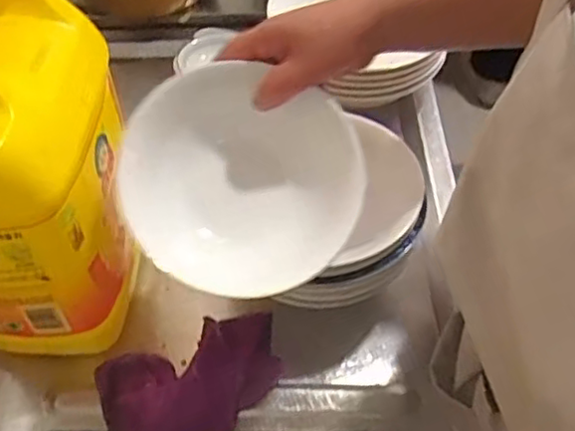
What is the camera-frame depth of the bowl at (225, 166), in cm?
48.3
